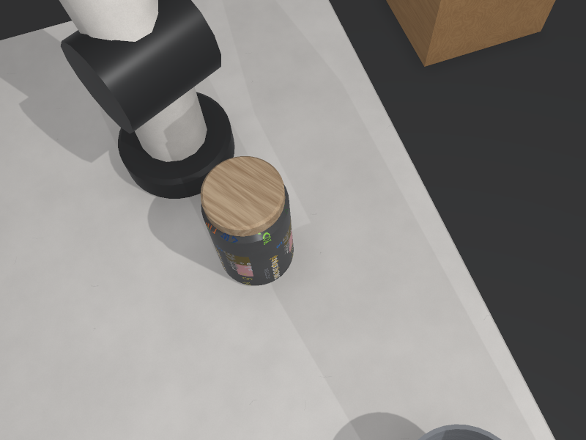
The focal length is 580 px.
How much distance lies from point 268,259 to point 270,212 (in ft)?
0.206

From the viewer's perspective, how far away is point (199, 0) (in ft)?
2.235

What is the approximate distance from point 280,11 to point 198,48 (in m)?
0.259

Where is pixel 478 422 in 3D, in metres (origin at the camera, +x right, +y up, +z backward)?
(0.150, -0.164, -0.465)

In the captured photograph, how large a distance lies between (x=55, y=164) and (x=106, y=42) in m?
0.217

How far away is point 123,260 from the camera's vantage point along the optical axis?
539 mm

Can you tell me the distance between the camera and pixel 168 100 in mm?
456

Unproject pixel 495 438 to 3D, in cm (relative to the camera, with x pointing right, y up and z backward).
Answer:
(13.3, -14.4, -37.9)

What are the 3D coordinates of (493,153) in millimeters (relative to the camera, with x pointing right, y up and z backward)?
(517, 171, -1484)

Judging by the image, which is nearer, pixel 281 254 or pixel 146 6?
pixel 146 6

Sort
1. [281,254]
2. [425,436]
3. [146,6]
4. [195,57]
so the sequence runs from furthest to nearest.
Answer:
1. [281,254]
2. [195,57]
3. [146,6]
4. [425,436]

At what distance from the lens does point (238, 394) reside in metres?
0.481

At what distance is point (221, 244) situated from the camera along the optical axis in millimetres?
448

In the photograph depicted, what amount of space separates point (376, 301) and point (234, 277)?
128 mm

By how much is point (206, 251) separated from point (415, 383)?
0.220 metres

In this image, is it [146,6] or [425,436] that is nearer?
[425,436]

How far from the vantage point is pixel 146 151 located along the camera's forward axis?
546mm

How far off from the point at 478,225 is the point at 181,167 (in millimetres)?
1024

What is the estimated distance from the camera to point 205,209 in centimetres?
42.4

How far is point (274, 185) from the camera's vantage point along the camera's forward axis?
0.429 m

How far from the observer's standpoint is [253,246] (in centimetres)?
43.8

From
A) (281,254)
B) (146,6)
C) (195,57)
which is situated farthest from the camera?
(281,254)
